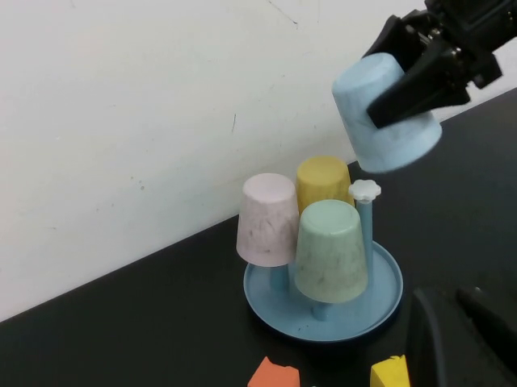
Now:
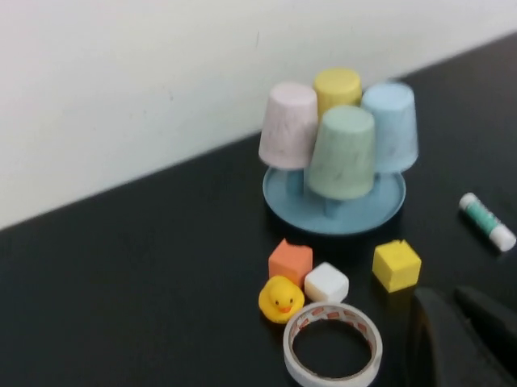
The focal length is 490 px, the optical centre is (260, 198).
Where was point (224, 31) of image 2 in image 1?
[198, 115]
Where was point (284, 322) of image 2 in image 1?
out of view
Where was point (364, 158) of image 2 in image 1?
[352, 259]
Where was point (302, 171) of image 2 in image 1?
[286, 266]
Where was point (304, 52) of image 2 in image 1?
[286, 129]
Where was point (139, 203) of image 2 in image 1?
[108, 308]
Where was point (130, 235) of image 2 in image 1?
[95, 350]
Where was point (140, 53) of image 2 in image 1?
[107, 146]
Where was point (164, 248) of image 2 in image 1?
[132, 367]
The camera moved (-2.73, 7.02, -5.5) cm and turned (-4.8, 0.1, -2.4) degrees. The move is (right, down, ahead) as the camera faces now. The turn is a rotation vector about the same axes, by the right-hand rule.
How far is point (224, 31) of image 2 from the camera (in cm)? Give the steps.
Match in image 1: (198, 115)
Lens distortion: small
With the camera's turn undone = (198, 115) rotated by (4.8, -0.1, 2.4) degrees = (200, 69)
Shift in y = 69 - 31 = 38 px
Pixels from centre = 69 - 198 = -129 px
Depth = (focal length × move down - pixels from centre × move ahead) / shift = (490 × 7.02 - (-129) × (-5.5)) / 38 = (3439.8 - 709.5) / 38 = 2730.3 / 38 = 71.9 cm
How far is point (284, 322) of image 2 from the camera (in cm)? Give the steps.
Match in image 1: out of view, so can't triangulate
Depth by eye ≈ 50.2 cm
